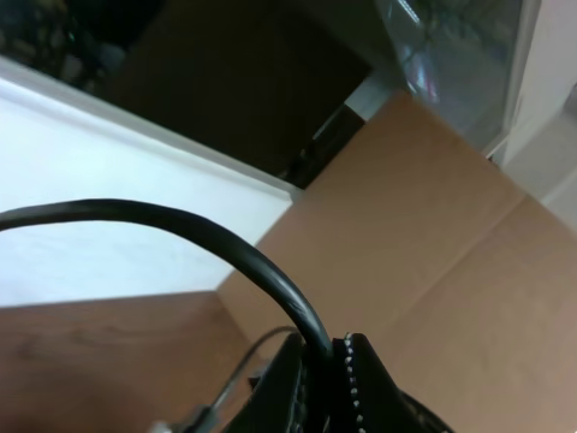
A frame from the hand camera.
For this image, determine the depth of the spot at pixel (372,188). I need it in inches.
The spot at pixel (372,188) sits about 38.3 in away.
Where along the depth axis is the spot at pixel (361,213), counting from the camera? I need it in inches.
That's 38.5 in.
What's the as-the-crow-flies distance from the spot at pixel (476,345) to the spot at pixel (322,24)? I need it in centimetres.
About 89.2 cm apart.
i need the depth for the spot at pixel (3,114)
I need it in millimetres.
464 mm or so.
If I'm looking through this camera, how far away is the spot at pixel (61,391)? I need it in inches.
It's about 24.9 in away.
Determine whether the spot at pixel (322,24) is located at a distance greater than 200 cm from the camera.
No
